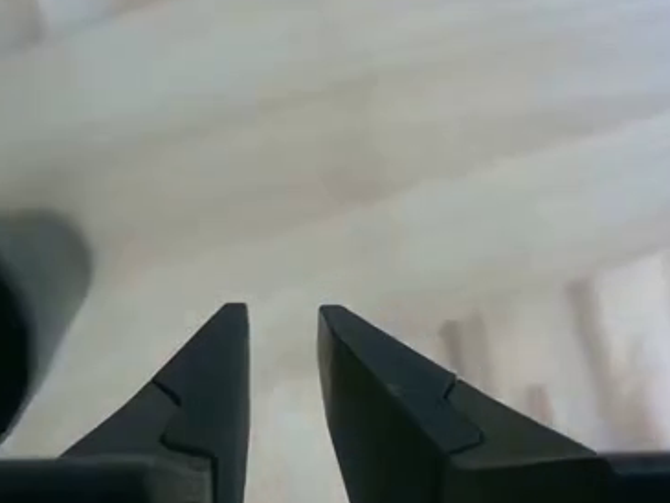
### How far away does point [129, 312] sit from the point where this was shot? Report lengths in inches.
About 11.5 in

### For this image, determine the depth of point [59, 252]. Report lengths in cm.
About 25.7 cm

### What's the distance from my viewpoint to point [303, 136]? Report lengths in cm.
About 29.7 cm

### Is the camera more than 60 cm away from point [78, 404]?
No

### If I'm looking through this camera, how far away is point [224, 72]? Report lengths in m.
About 0.284 m

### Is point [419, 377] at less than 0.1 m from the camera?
Yes

